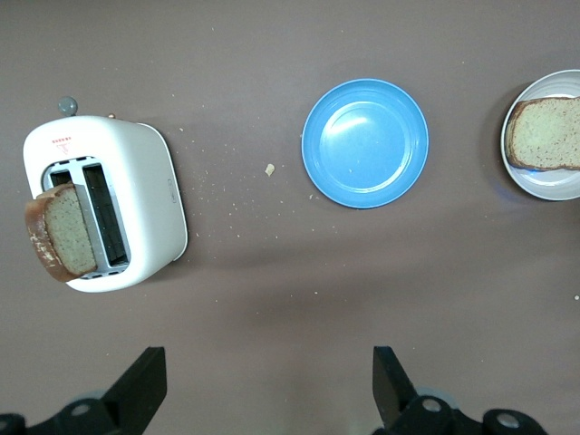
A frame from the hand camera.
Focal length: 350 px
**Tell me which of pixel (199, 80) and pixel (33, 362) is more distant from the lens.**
pixel (33, 362)

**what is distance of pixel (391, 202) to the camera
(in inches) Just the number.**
23.2

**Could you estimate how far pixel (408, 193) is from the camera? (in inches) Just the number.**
23.0

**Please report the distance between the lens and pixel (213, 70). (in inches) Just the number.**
22.0

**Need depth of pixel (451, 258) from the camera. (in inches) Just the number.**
23.7

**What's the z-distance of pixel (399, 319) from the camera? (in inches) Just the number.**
24.5

